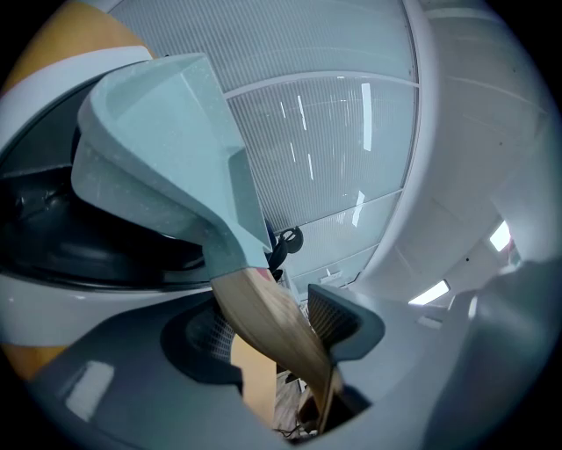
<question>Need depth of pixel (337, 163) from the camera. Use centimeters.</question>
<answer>89.1 centimeters.</answer>
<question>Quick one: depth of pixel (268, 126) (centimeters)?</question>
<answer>It's about 64.9 centimeters away.</answer>
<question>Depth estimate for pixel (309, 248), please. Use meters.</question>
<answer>About 1.538 meters from the camera.</answer>
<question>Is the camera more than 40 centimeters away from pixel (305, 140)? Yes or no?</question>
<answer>yes</answer>
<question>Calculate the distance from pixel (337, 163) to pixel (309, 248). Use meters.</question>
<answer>Looks like 0.987 meters.</answer>
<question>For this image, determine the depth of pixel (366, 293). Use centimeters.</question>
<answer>The depth is 337.8 centimeters.</answer>
